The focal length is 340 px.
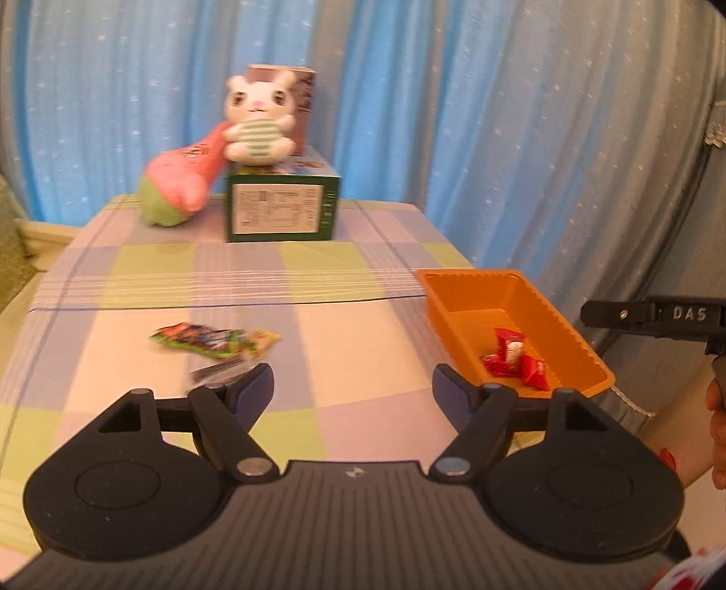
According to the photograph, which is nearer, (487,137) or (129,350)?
(129,350)

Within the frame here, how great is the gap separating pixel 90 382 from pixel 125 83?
0.863m

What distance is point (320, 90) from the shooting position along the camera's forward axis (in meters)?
0.692

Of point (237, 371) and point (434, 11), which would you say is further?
point (434, 11)

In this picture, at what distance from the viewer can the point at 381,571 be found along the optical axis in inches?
1.41

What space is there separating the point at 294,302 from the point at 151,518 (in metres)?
0.439

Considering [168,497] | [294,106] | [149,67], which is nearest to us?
[168,497]

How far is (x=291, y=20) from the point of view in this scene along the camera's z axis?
2.124 feet

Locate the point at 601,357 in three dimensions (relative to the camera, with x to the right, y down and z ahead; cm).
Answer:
(105.3, 29.9, 113.6)

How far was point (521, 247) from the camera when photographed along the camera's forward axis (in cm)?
104.7

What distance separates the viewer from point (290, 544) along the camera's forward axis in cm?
4.1

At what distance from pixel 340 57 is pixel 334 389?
2.278 feet

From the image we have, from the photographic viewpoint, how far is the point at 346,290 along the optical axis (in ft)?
1.705

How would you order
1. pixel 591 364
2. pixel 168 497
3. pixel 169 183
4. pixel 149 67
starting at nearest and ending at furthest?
1. pixel 168 497
2. pixel 591 364
3. pixel 169 183
4. pixel 149 67

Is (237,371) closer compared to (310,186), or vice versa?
(237,371)

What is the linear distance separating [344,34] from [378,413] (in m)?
0.758

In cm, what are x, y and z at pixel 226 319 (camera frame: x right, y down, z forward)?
(-16.6, 4.2, 42.2)

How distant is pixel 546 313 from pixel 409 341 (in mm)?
226

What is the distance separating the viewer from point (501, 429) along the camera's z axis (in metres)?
0.072

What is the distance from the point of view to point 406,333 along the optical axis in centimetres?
46.5

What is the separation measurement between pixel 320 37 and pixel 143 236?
575 millimetres

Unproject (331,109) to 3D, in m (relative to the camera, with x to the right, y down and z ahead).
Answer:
(-0.052, -0.420, 0.722)

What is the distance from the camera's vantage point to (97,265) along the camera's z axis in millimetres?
445
